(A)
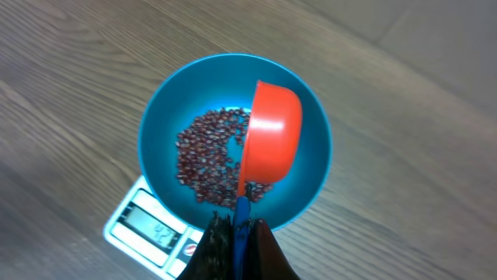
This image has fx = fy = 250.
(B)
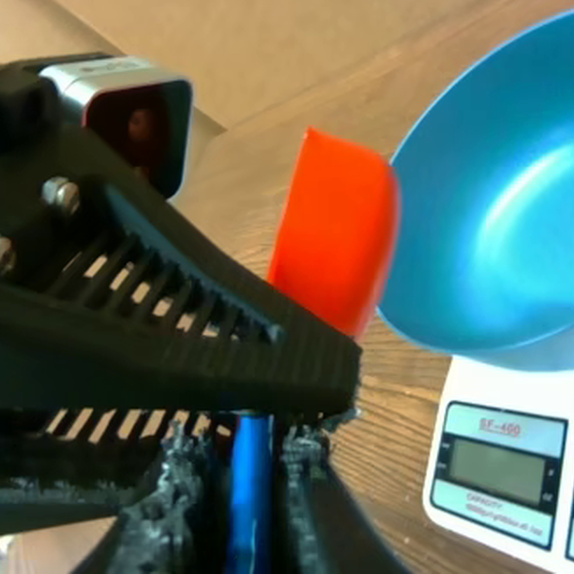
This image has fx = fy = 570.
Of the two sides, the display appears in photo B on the right.
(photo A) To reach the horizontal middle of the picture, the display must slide right.
